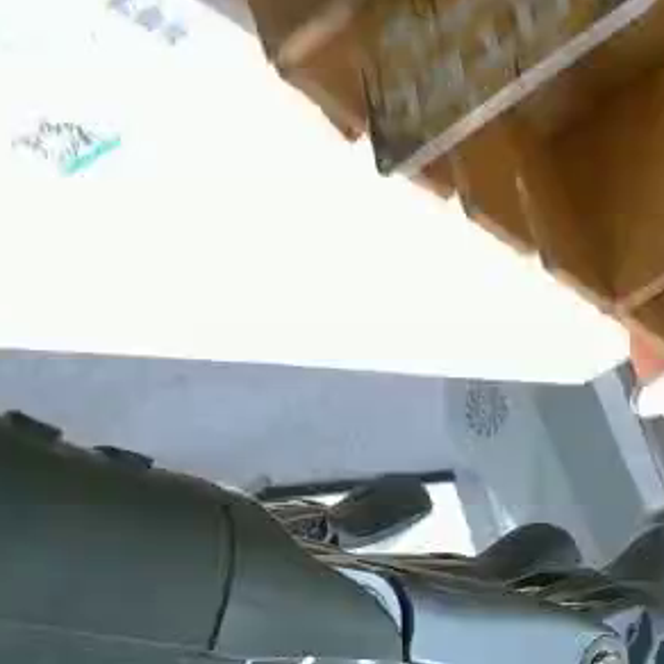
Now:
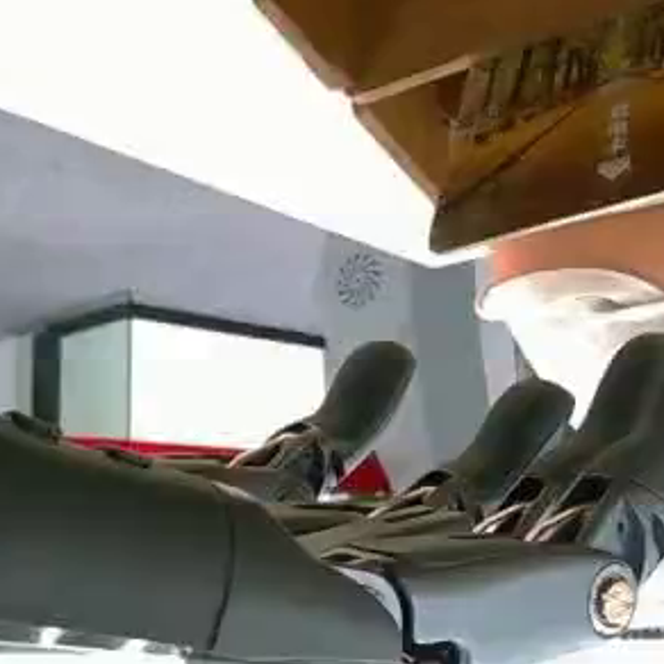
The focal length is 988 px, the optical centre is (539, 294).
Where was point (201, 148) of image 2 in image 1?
[385, 344]
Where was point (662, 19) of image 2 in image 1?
out of view
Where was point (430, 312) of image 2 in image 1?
[564, 427]
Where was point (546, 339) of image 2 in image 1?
out of view
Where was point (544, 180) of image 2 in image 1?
out of view
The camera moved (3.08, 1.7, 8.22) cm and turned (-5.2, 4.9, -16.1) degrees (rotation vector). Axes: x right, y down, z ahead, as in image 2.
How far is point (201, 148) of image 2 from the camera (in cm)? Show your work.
In image 1: (385, 344)
Lens distortion: small
Without the rotation = (385, 344) rotated by (5.2, -4.9, 16.1) degrees = (302, 198)
Shift in x = 302 - 201 = 101 px
Pixels from centre = 302 - 539 = -237 px
Depth = (focal length × move right - pixels from centre × move ahead) / shift = (988 × 3.08 - (-237) × 8.22) / 101 = (3043.04 - (-1948.14)) / 101 = 4991.18 / 101 = 49.4 cm
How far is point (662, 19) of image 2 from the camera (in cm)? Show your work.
In image 1: out of view, so can't triangulate
Depth by eye ≈ 14.6 cm
